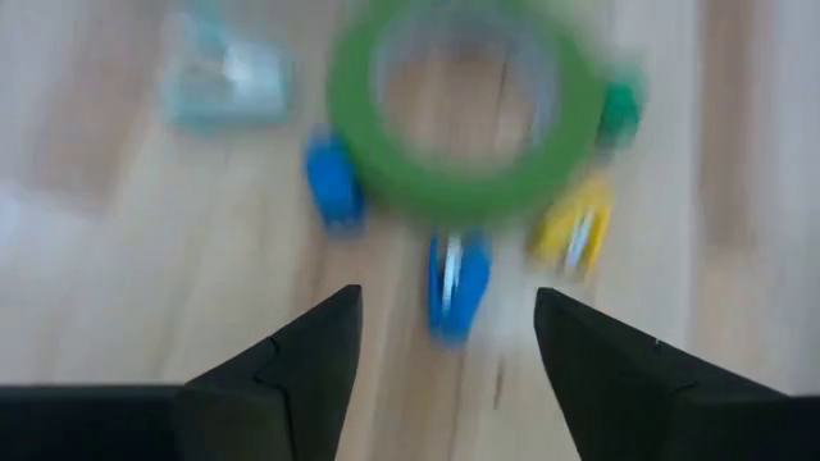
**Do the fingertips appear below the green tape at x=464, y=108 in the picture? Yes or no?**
Yes.

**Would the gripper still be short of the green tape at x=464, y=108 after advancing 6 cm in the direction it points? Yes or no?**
Yes.

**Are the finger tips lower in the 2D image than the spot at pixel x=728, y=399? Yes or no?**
No.

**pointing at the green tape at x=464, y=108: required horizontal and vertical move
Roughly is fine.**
Correction is 1 cm right and 4 cm up.

